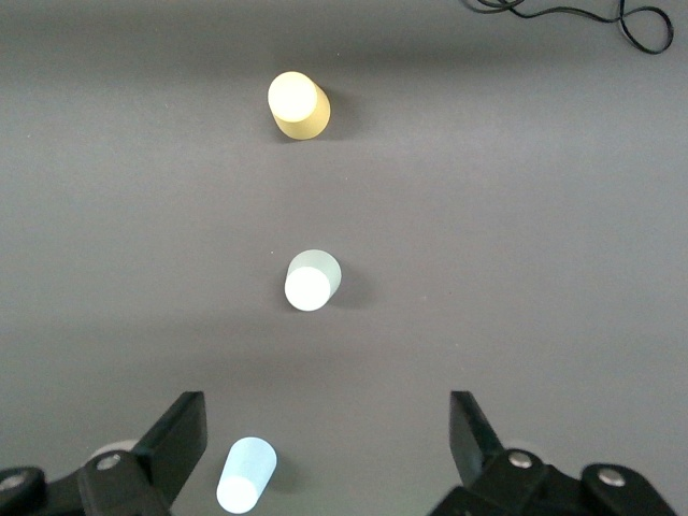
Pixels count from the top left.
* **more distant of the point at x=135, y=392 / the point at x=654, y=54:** point at x=135, y=392
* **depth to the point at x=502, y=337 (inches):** 23.8
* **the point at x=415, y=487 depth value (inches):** 25.5
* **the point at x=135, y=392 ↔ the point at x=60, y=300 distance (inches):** 7.1
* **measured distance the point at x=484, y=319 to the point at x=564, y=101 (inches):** 12.4
